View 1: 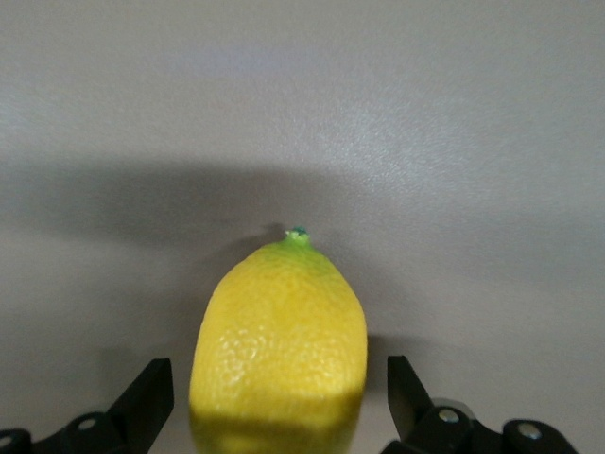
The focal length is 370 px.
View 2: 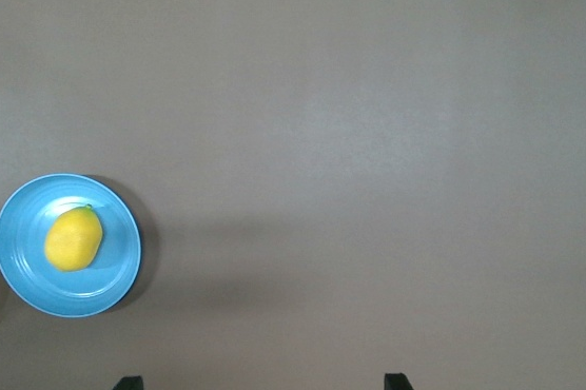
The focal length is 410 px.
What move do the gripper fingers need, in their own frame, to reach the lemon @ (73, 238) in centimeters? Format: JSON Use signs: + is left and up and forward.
{"left_cm": 25.9, "up_cm": 1.1, "forward_cm": 34.8}
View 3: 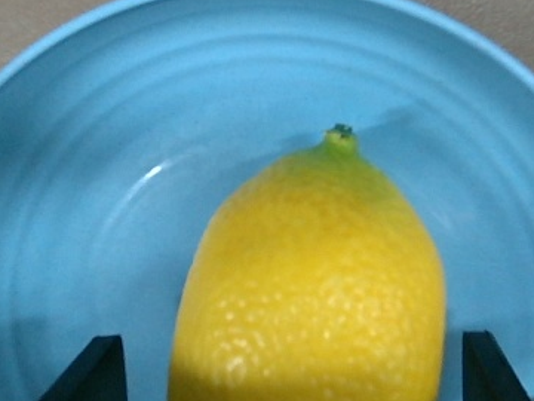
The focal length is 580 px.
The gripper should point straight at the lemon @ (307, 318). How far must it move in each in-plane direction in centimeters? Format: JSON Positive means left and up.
{"left_cm": -0.6, "up_cm": 3.2}
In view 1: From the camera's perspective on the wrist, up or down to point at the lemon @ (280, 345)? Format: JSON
{"result": "up"}
